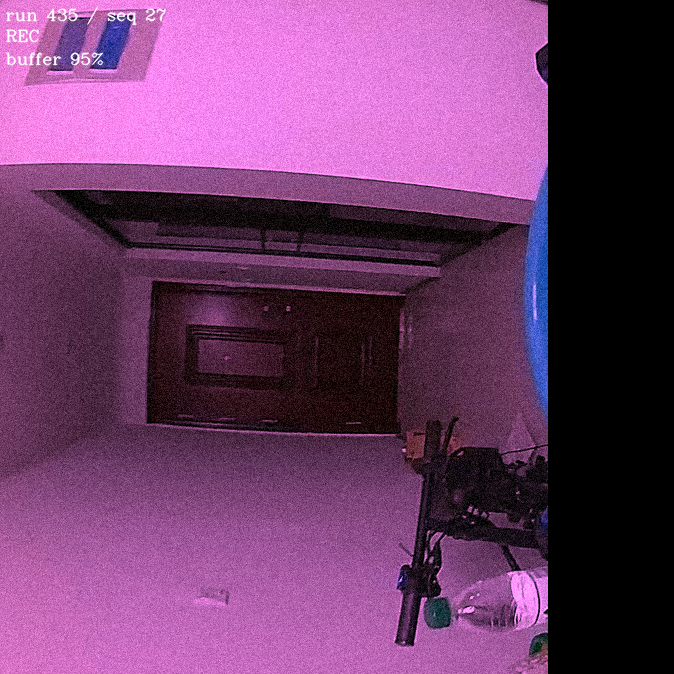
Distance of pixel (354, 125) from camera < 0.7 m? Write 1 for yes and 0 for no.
0
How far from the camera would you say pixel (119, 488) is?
2.27 m
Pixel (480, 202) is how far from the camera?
1.65 m
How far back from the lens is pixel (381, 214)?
2.32 m
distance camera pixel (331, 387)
4.23 m
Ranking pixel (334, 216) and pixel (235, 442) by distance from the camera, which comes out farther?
pixel (235, 442)
